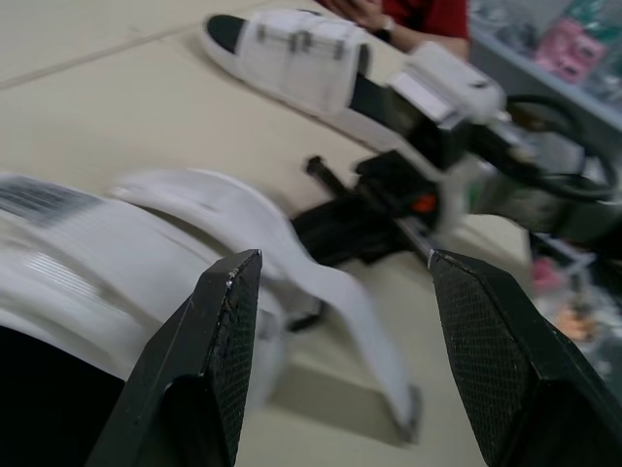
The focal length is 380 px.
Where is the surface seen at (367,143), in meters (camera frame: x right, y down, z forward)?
(0.054, -0.085, 0.359)

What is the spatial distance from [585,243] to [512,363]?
26.1 centimetres

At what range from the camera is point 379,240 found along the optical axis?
0.667 feet

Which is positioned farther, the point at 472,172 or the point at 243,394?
the point at 472,172

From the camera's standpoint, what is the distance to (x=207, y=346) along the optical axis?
62mm

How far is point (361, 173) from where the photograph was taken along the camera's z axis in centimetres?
20.5

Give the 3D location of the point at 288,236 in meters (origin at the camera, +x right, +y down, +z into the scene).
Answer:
(-0.010, 0.001, 0.168)

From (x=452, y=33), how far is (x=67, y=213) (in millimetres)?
1032

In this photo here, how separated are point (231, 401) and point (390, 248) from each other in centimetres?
15.5

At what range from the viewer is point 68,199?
0.134 metres

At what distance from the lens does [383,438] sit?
179mm

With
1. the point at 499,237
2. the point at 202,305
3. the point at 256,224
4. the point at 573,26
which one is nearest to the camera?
the point at 202,305

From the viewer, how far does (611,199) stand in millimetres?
240

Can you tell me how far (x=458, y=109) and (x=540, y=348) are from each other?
0.127m

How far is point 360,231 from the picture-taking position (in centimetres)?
19.9

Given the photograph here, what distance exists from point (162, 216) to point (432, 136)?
123 mm

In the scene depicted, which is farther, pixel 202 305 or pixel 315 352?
pixel 315 352

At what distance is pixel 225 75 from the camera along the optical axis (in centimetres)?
34.9

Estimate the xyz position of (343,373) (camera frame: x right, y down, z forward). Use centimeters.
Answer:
(1.7, 7.1, 19.5)

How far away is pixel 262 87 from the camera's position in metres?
0.350

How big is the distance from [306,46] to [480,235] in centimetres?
22.4

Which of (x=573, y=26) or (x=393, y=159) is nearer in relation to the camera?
(x=393, y=159)

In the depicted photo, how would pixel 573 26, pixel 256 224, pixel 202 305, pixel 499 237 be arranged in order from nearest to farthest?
pixel 202 305 → pixel 256 224 → pixel 499 237 → pixel 573 26
